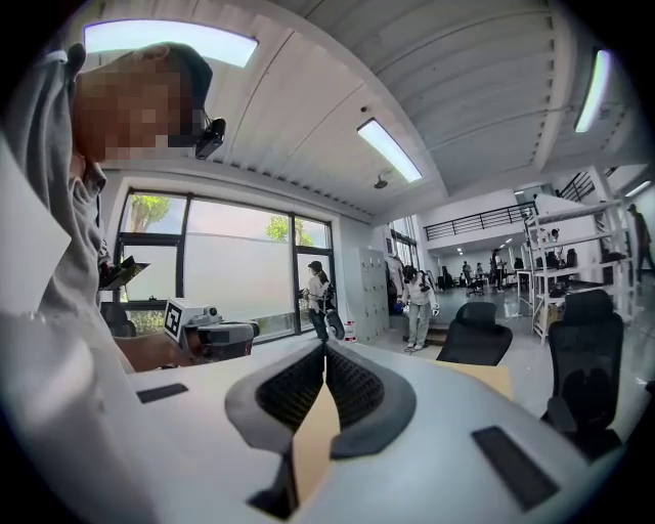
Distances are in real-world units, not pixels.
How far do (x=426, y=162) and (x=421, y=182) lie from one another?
0.830 metres

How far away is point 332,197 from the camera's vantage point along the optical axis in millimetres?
2822

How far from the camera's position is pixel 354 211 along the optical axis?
10.752 ft

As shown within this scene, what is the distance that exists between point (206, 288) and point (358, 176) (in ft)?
9.037

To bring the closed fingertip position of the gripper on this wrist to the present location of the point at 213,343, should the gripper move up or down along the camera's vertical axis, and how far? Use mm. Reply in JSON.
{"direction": "down", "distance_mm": 76}

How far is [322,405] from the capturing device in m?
0.492

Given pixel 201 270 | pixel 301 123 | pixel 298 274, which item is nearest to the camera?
pixel 301 123

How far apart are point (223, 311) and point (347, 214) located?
2.825 m

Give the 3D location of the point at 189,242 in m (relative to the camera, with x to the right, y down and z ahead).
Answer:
(-1.803, -0.304, 1.649)

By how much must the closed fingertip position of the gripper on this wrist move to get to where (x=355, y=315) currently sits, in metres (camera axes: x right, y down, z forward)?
(0.547, 0.879, 2.630)

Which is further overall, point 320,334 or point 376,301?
point 376,301

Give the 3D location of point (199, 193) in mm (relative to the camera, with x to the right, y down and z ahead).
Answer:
(-1776, -995, 1693)

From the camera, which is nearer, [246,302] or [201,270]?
[201,270]

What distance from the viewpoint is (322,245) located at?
125.56 inches

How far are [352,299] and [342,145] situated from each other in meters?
2.428

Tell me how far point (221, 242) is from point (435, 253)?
767.5 cm

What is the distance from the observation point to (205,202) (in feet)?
5.914

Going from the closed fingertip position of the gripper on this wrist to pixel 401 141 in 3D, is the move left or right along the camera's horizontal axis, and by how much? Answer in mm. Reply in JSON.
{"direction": "right", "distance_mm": 933}

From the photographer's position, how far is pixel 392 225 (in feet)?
15.762

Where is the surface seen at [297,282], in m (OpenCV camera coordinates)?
(-0.495, 0.310, 2.615)

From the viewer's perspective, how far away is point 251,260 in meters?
2.203

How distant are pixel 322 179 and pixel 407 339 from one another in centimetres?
311.9

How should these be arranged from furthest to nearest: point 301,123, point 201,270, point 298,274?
point 298,274 → point 201,270 → point 301,123

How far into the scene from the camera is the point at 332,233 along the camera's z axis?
3.241m

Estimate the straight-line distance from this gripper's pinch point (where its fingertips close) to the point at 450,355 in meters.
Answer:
1.218

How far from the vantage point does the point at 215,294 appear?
1.815m

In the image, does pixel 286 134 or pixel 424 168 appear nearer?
pixel 286 134
